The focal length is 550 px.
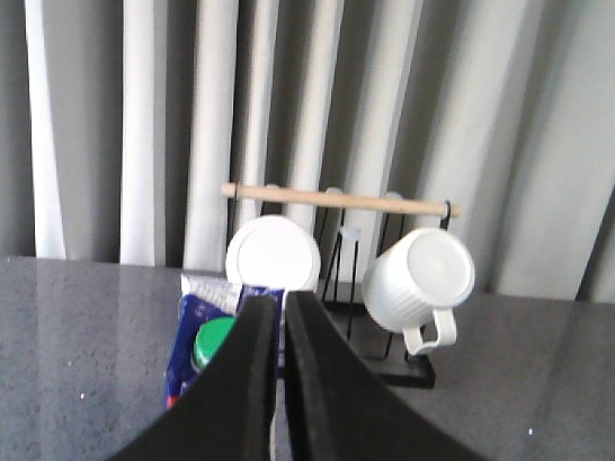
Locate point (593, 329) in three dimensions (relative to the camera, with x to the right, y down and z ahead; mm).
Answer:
(375, 129, 755)

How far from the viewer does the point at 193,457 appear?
0.212 ft

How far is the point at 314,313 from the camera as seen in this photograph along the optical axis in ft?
0.34

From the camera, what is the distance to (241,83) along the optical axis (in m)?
0.65

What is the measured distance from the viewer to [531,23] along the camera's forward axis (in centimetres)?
63.8

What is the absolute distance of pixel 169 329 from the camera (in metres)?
0.62

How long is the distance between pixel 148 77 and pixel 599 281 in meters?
0.66

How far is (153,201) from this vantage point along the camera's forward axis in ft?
2.28

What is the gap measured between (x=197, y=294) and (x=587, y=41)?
590 mm

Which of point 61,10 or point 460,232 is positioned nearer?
point 61,10

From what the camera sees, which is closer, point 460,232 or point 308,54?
point 308,54

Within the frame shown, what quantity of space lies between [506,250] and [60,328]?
0.58 m

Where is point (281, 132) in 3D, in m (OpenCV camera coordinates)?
(-0.033, -0.122, 0.679)

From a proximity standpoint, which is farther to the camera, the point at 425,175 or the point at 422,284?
the point at 425,175

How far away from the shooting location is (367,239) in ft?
2.31

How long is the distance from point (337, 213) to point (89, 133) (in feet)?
1.05

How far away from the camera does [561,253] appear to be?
784mm

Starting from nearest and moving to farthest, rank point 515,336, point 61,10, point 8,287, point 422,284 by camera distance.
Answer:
point 422,284 < point 61,10 < point 8,287 < point 515,336

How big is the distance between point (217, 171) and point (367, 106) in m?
0.20

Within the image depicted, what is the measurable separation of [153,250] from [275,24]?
33.1 cm

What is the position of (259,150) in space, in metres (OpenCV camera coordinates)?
(-0.058, -0.097, 0.663)

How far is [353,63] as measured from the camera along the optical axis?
64.3cm

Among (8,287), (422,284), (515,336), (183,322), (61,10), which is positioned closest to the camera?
(183,322)
